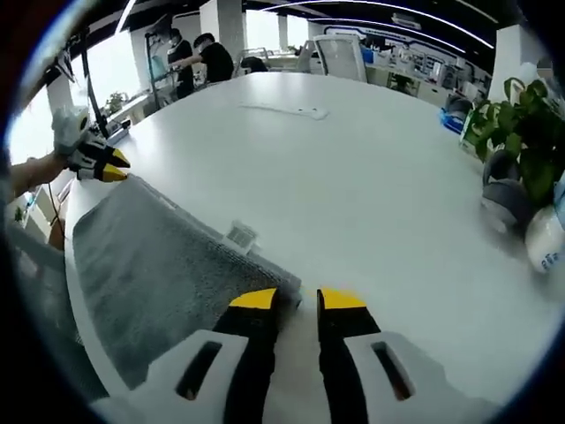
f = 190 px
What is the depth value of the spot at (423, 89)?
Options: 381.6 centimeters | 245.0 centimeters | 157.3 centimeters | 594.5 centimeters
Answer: 157.3 centimeters
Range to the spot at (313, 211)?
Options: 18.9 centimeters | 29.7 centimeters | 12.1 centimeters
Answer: 18.9 centimeters
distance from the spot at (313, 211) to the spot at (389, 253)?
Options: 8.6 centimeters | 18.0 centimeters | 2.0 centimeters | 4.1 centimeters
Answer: 8.6 centimeters
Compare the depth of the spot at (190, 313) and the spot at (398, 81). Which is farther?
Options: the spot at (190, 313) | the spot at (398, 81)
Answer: the spot at (398, 81)
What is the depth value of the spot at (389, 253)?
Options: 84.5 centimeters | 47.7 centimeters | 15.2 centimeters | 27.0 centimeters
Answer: 15.2 centimeters
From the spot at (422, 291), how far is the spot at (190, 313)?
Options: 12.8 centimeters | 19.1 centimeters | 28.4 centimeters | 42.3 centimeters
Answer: 19.1 centimeters
